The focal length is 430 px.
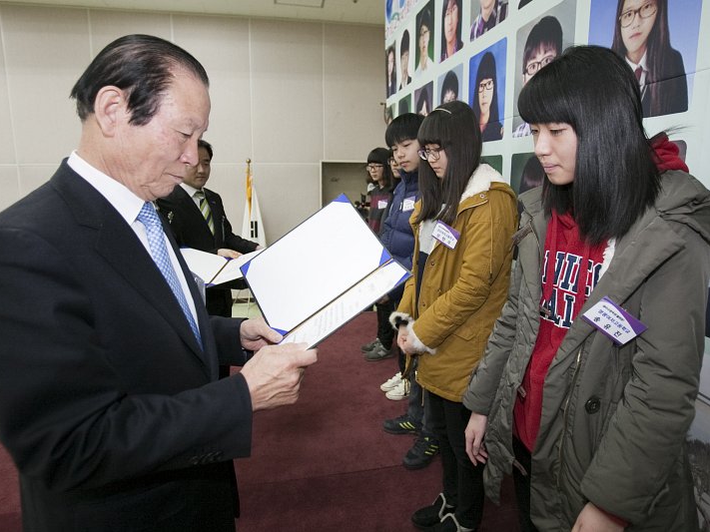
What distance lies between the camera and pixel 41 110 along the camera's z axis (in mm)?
5423

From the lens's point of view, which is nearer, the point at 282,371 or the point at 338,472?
the point at 282,371

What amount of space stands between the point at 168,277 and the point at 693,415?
105 cm

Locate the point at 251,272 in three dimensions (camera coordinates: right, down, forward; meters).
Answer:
(-0.28, 0.02, 1.16)

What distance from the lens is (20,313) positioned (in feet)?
1.86

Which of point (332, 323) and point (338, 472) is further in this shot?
point (338, 472)

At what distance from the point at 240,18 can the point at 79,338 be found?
20.4 feet

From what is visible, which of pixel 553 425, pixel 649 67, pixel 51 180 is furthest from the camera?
pixel 649 67

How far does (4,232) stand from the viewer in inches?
23.3

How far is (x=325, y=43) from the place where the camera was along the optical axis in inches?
236

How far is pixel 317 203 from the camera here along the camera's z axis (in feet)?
20.7

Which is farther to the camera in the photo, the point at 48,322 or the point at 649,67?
the point at 649,67

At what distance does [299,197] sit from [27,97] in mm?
3682

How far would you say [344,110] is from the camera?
20.4 feet

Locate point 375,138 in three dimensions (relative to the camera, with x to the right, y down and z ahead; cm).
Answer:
(31, -191, 637)

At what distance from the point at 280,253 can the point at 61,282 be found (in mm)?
566

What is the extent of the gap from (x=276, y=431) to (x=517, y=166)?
2.00 meters

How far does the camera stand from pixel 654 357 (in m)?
0.83

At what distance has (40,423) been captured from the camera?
58 cm

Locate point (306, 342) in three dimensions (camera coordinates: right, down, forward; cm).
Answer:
(-10, 16, 88)

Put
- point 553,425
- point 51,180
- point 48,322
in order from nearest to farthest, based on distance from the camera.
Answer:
point 48,322 < point 51,180 < point 553,425

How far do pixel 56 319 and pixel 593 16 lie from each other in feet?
5.78

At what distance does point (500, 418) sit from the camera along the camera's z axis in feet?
3.87
